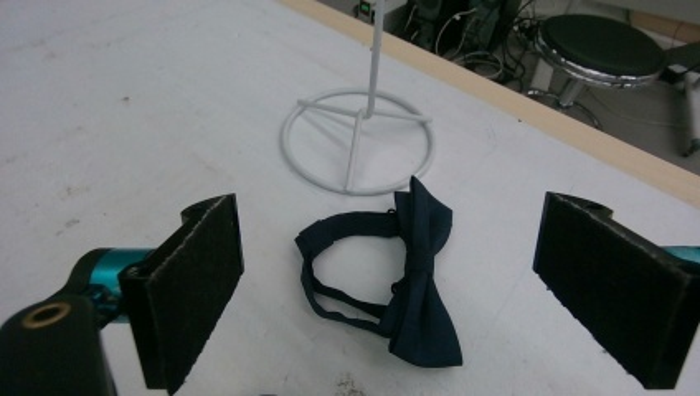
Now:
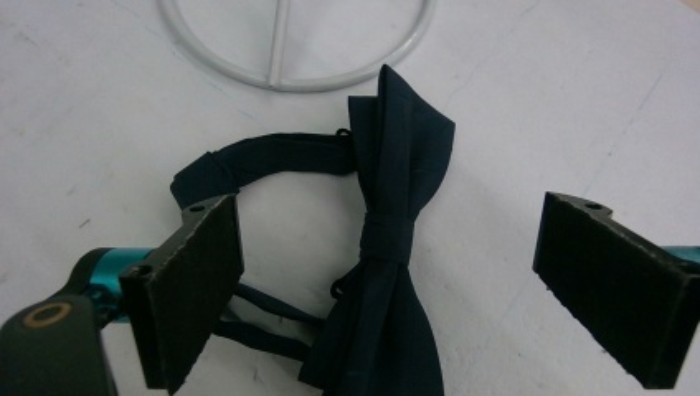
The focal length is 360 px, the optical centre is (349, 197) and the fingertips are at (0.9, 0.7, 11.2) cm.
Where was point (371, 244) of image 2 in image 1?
[410, 263]
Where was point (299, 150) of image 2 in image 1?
[367, 220]
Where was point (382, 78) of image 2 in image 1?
[411, 182]
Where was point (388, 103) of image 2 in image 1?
[416, 194]
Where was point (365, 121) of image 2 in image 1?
[404, 203]
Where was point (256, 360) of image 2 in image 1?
[343, 340]
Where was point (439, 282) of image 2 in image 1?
[452, 298]
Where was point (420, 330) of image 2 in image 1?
[443, 312]
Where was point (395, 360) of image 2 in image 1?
[430, 327]
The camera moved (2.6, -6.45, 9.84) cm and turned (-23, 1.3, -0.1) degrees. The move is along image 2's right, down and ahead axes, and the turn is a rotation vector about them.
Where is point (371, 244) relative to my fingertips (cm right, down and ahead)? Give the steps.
In image 1: (410, 263)
Lens distortion: small
Corrected for the turn = (410, 263) rotated by (23, -1.3, 0.1) degrees = (402, 117)
Parallax in y = 117 − 244 = -127 px
Pixels from centre = 117 − 197 = -80 px
Depth = (focal length × move down − pixels from centre × move ahead) / parallax = (360 × (-6.45) − (-80) × 9.84) / (-127) = (-2322 − (-787.2)) / (-127) = -1534.8 / (-127) = 12.1 cm
Right of the camera = (x − centre x) × depth / focal length = (371 − 349) × 12.1 / 360 = 0.7 cm
Down from the camera = (y − centre y) × depth / focal length = (244 − 197) × 12.1 / 360 = 1.6 cm
Offset = (right, down, depth) − fingertips = (0.7, 1.6, 12.1) − (0.9, 0.7, 11.2) = (-0.2, 0.9, 0.9) cm
If I closed now, would that point be between the fingertips? maybe
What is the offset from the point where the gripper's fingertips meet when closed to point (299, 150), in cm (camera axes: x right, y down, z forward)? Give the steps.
In image 1: (367, 220)
Lens distortion: small
Corrected for the turn = (367, 220) rotated by (23, -1.3, 0.1) degrees = (360, 71)
Parallax in y = 71 − 150 = -79 px
Pixels from centre = 71 − 197 = -126 px
Depth = (focal length × move down − pixels from centre × move ahead) / parallax = (360 × (-6.45) − (-126) × 9.84) / (-79) = (-2322 − (-1239.84)) / (-79) = -1082.16 / (-79) = 13.7 cm
Right of the camera = (x − centre x) × depth / focal length = (299 − 349) × 13.7 / 360 = -1.9 cm
Down from the camera = (y − centre y) × depth / focal length = (150 − 197) × 13.7 / 360 = -1.8 cm
Offset = (right, down, depth) − fingertips = (-1.9, -1.8, 13.7) − (0.9, 0.7, 11.2) = (-2.8, -2.5, 2.5) cm
If I closed now, would that point be between the fingertips? no
